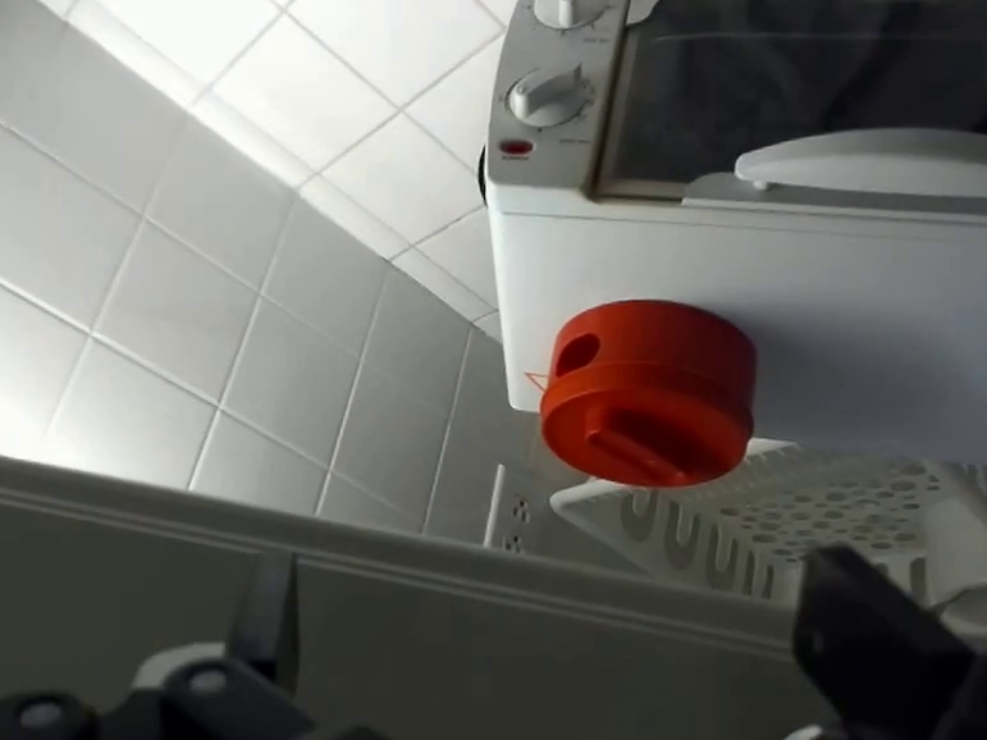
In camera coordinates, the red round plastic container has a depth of 50.2 cm.
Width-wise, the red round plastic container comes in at 11.1 cm.
